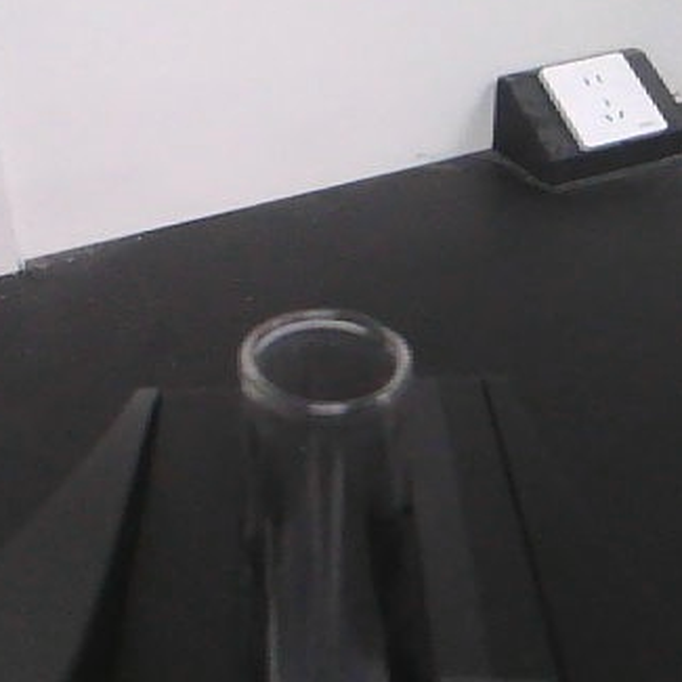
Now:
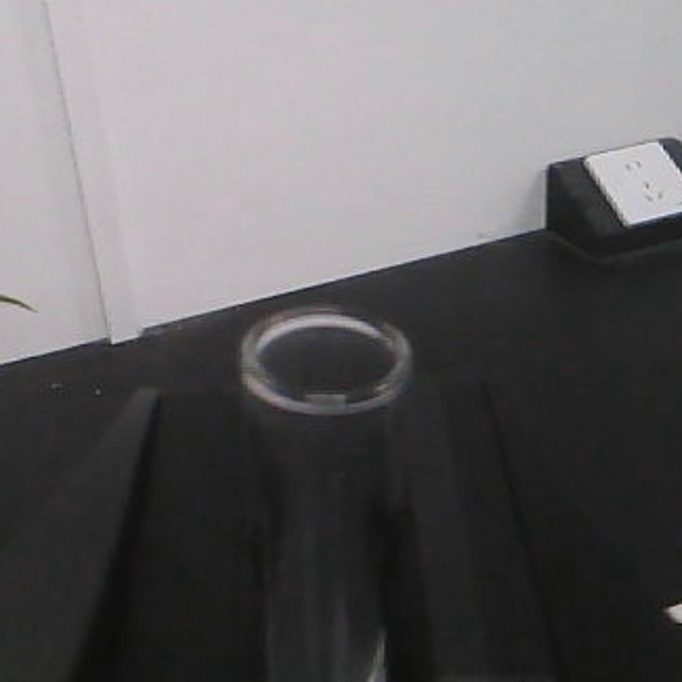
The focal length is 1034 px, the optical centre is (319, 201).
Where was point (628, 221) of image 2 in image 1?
[585, 144]
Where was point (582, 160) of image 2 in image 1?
[536, 72]
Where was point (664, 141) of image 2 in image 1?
[627, 52]
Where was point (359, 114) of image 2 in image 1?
[286, 13]
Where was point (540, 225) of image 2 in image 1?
[486, 145]
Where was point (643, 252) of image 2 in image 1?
[600, 179]
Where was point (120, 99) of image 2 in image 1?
out of view
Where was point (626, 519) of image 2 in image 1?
[590, 514]
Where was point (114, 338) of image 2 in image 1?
out of view
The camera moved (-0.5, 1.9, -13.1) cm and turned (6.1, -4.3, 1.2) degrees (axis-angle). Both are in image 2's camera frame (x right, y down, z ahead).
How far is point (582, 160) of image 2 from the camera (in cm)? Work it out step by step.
Same point in image 1: (536, 72)
Lens distortion: small
Corrected for the turn = (536, 72) rotated by (-6.1, 4.3, -1.2) degrees = (615, 176)
Parallax in x = 615 - 582 = 33 px
Pixels from centre = 615 - 319 = 296 px
Depth = (focal length * move right - pixels from centre * move ahead) / parallax = (1034 * (-0.5) - 296 * (-13.1)) / 33 = (-517 - (-3877.6)) / 33 = 3360.6 / 33 = 101.8 cm
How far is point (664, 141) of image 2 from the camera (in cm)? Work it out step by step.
Same point in image 1: (627, 52)
Lens distortion: small
Corrected for the turn = (627, 52) rotated by (-6.1, 4.3, -1.2) degrees = (708, 153)
Parallax in x = 708 - 664 = 44 px
Pixels from centre = 708 - 319 = 389 px
Depth = (focal length * move right - pixels from centre * move ahead) / parallax = (1034 * (-0.5) - 389 * (-13.1)) / 44 = (-517 - (-5095.9)) / 44 = 4578.9 / 44 = 104.1 cm
